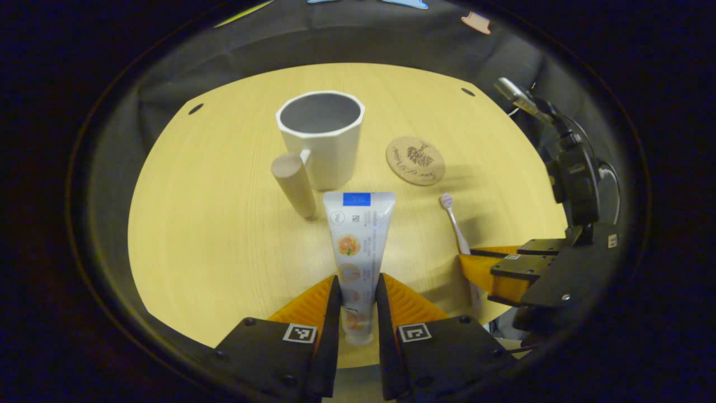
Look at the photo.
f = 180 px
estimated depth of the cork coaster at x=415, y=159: 22.9 cm
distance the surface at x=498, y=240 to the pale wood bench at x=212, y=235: 39.1 cm
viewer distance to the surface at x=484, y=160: 25.1 cm
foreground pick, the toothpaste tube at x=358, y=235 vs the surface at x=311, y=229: the toothpaste tube at x=358, y=235
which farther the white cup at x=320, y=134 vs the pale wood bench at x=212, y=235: the pale wood bench
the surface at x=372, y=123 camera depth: 26.0 cm
